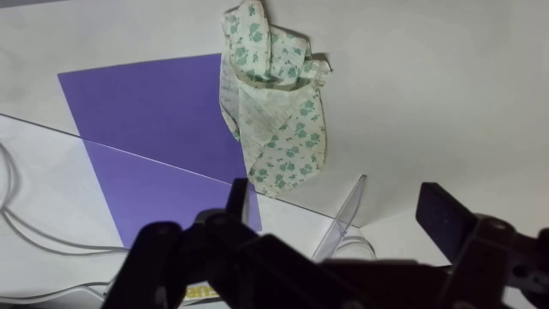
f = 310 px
**Question:** Locate the table and estimate the distance from the camera (millimetres).
**Answer:** column 429, row 107, 525mm

**Question:** Find a purple sheet. Give the pixel, then the depth in millimetres.
**Answer:** column 155, row 119, 502mm

